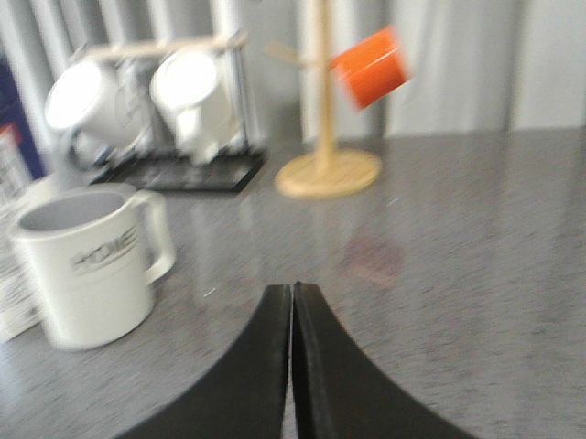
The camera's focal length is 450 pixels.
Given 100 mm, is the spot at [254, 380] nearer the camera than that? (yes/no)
Yes.

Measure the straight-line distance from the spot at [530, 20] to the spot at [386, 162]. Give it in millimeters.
266 mm.

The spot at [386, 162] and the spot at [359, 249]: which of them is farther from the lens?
The spot at [386, 162].

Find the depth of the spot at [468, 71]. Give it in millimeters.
662 mm.

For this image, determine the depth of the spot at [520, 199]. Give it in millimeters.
488 mm.

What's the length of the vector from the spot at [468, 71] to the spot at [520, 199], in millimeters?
258 mm.

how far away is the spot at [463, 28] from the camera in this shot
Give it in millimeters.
634 mm.

